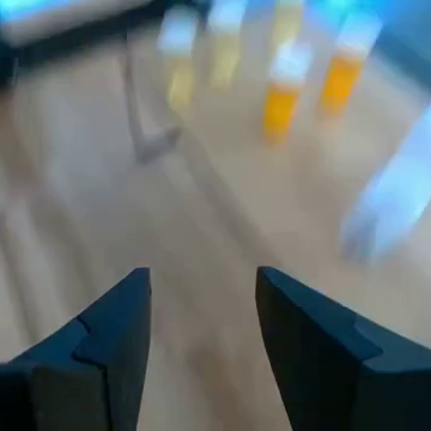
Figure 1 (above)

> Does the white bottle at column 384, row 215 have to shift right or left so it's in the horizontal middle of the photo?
Left
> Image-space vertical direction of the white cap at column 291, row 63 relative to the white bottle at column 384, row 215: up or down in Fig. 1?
Up
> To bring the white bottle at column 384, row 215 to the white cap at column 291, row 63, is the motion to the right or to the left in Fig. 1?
Left
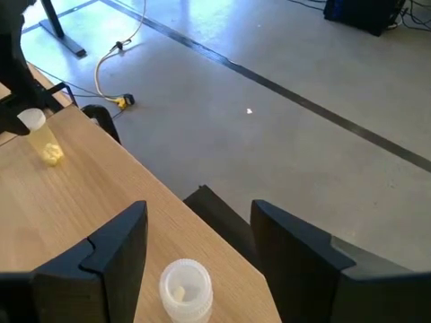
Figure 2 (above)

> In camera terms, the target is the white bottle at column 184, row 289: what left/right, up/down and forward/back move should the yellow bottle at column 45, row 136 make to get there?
Right by 13.6 cm / down by 10.4 cm / back by 11.2 cm
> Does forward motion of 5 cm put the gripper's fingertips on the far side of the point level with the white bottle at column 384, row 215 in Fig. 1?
No
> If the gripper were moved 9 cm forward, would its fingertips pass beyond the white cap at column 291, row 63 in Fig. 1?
No
